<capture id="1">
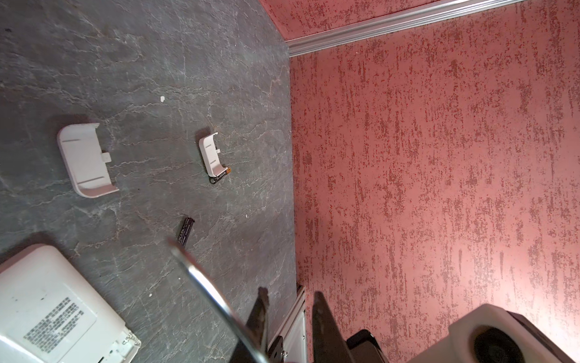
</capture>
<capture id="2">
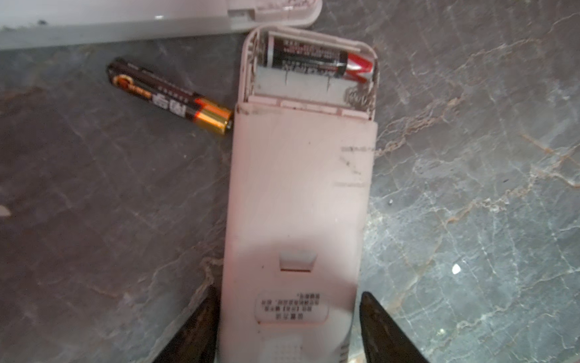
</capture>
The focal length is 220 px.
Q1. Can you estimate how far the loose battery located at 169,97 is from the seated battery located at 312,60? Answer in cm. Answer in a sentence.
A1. The loose battery located at 169,97 lies at a distance from the seated battery located at 312,60 of about 5.3 cm.

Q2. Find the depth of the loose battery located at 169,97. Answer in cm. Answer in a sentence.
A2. The distance from the camera to the loose battery located at 169,97 comes out to 8.1 cm.

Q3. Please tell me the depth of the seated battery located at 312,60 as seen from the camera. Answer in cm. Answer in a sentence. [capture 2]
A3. Measured from the camera, the seated battery located at 312,60 is 8.1 cm away.

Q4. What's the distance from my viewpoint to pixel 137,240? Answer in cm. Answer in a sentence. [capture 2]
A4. The depth of pixel 137,240 is 9.2 cm.

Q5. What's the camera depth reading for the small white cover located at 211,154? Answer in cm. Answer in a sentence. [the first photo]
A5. Measured from the camera, the small white cover located at 211,154 is 32.9 cm away.

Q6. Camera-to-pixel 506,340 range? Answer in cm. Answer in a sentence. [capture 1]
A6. Pixel 506,340 is at a depth of 11.4 cm.

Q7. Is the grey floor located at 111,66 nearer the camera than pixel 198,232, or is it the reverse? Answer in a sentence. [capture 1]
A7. Looking at the grey floor located at 111,66 and pixel 198,232, the camera sits closer to the grey floor located at 111,66.

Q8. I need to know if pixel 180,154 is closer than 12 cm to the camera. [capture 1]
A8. Nope

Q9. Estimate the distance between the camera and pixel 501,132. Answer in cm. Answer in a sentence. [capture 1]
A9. In camera coordinates, pixel 501,132 has a depth of 56.3 cm.

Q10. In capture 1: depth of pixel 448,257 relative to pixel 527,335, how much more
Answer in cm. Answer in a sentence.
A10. Pixel 448,257 is more remote from the camera than pixel 527,335 by 50.0 cm.

